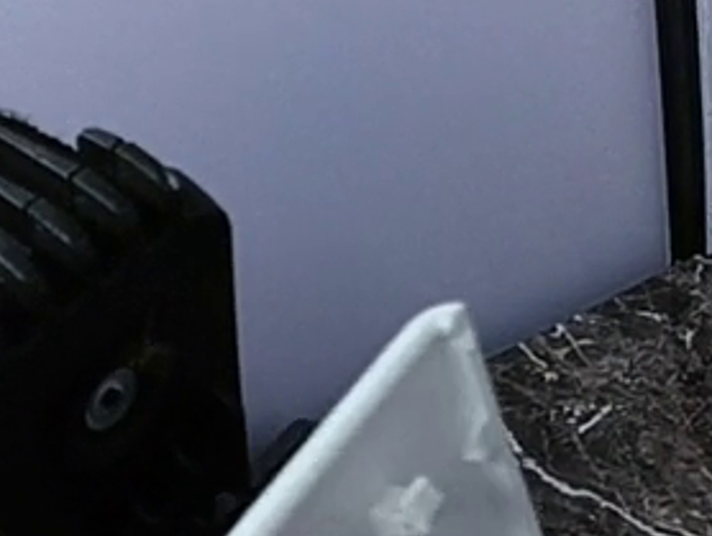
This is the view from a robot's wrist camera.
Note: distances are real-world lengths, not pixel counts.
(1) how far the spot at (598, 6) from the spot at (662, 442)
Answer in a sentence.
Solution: A straight line from the spot at (598, 6) to the spot at (662, 442) would be 39.8 cm long.
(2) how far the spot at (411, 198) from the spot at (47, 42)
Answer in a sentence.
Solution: A straight line from the spot at (411, 198) to the spot at (47, 42) would be 32.4 cm long.
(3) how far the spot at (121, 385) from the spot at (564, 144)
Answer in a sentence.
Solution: A straight line from the spot at (121, 385) to the spot at (564, 144) would be 75.4 cm long.
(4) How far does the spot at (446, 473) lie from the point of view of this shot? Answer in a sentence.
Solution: From the viewpoint of this photo, the spot at (446, 473) is 6.9 cm away.
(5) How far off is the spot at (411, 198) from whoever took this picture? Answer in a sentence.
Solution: Along the camera's viewing axis, the spot at (411, 198) is 73.5 cm out.
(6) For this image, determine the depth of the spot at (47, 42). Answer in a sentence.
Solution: As far as I can tell, the spot at (47, 42) is 56.7 cm from the camera.
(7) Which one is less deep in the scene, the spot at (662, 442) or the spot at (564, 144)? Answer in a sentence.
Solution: Looking at the spot at (662, 442) and the spot at (564, 144), the camera sits closer to the spot at (662, 442).
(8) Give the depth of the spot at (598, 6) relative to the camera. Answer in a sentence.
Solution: In this image, the depth of the spot at (598, 6) is roughly 75.9 cm.
